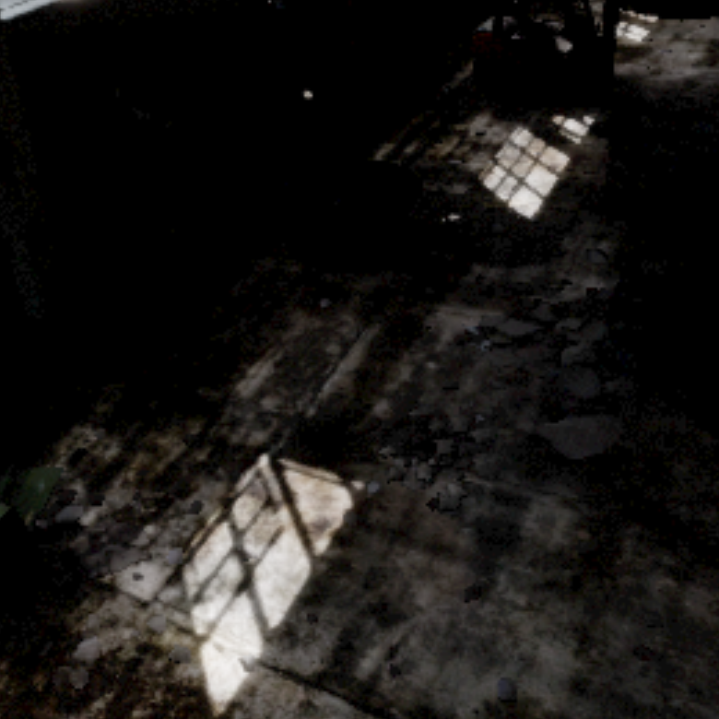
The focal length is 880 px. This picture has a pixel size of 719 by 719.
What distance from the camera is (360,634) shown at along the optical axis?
26.1ft

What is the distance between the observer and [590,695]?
751 cm

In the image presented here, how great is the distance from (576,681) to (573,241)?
728cm

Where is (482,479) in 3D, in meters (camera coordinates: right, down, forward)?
(1.16, 1.16, 9.44)

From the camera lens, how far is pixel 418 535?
885 cm

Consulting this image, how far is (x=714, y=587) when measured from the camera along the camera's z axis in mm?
8346

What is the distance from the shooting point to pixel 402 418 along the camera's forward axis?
1023cm

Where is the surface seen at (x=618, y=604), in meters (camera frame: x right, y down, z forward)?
(2.11, 2.02, 8.21)

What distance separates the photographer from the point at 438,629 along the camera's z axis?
8.00 meters

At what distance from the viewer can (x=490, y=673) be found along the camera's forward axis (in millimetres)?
7661

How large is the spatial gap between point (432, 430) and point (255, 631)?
3.07m

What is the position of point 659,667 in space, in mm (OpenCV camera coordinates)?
(2275, 2374, 7716)

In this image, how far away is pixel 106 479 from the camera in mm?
9531

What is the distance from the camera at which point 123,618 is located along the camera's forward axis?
26.5 ft
